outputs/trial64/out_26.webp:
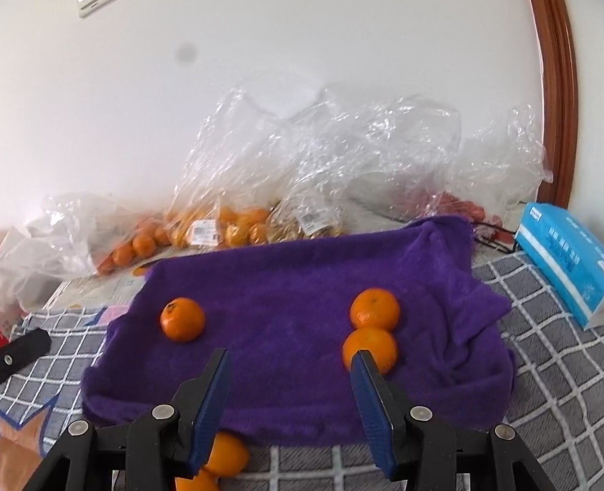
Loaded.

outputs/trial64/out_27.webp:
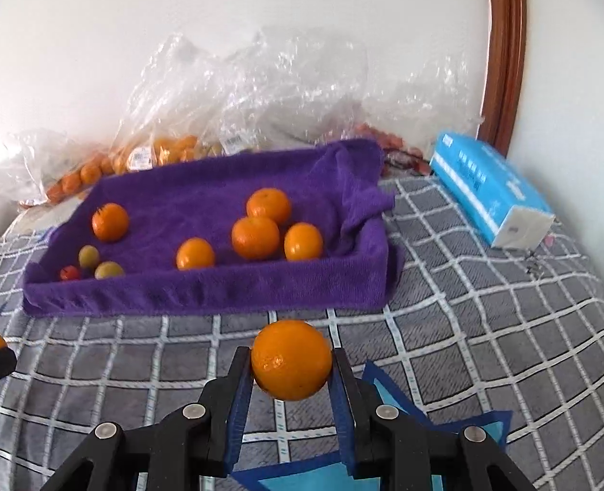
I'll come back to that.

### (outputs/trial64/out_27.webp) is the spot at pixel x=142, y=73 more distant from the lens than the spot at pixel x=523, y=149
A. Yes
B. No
B

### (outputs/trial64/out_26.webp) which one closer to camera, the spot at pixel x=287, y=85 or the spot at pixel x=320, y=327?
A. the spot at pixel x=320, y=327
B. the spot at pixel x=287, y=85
A

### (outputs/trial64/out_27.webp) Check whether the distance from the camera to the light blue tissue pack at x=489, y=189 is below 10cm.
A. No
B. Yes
A

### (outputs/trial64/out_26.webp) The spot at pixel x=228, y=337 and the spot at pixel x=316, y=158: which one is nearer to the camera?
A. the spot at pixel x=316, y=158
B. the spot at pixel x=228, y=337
B

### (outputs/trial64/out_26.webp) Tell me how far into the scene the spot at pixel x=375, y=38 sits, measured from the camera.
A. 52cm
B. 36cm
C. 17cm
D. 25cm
B

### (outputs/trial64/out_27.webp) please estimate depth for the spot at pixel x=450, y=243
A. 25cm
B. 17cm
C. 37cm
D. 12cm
A

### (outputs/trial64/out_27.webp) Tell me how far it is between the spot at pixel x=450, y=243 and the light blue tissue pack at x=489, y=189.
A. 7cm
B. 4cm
A

